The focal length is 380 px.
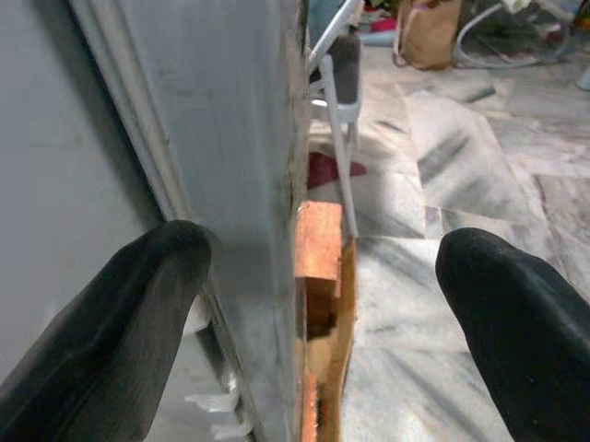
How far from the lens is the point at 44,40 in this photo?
6.8 centimetres

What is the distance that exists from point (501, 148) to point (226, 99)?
4.648 feet

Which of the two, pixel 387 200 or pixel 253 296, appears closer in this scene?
pixel 253 296

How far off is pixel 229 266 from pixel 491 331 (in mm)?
75

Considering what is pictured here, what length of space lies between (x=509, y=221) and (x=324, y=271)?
2.087ft

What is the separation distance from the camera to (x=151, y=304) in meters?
0.068

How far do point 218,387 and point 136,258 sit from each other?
16.5 centimetres

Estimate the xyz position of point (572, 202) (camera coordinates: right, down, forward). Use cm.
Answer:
(81.7, -5.2, 112.3)

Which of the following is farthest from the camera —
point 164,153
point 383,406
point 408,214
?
point 408,214

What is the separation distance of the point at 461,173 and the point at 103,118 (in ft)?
4.086

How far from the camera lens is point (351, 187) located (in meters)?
1.130

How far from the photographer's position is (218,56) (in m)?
0.071

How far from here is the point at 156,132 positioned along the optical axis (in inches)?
3.19

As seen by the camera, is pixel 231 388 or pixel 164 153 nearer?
pixel 164 153

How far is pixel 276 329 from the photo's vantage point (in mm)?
161

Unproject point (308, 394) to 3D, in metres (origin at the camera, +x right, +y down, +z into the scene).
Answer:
(0.021, 0.334, 0.720)

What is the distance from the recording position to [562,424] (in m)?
0.059

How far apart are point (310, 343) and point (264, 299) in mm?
732

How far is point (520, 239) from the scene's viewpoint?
102.4cm

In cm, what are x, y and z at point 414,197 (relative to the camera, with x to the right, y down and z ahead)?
(34.2, -6.5, 110.9)

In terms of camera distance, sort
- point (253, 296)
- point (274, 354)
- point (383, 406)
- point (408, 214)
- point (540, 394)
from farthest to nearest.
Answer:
point (408, 214)
point (383, 406)
point (274, 354)
point (253, 296)
point (540, 394)

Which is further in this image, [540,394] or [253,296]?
[253,296]

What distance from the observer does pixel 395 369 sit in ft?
2.664
